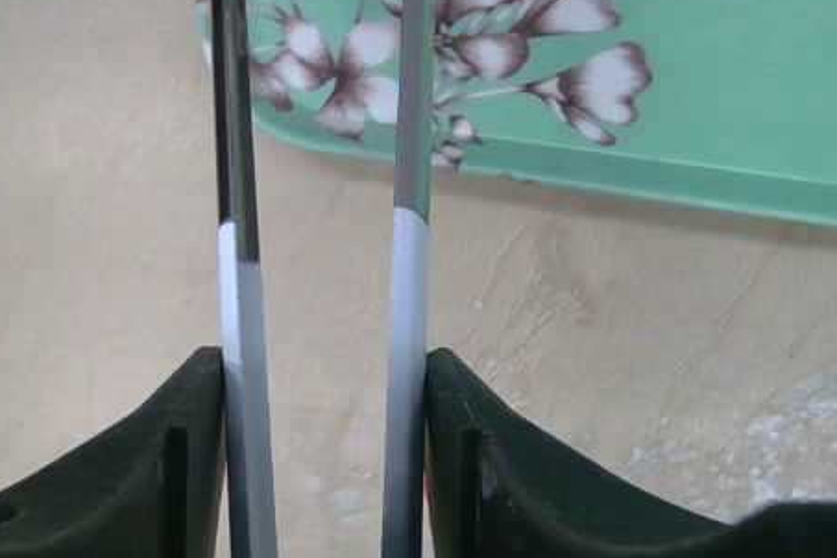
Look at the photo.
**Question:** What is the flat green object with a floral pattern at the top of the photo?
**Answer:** It appears to be a decorated serving tray.

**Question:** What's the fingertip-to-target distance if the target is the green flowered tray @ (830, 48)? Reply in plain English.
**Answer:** Distance from the fingertips to the green flowered tray @ (830, 48): 7.0 inches.

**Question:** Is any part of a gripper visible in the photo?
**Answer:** Yes, it is.

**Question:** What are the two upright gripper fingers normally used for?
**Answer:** Grasping and holding objects.

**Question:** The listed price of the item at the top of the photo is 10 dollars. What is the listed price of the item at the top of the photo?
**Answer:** 10 dollars.

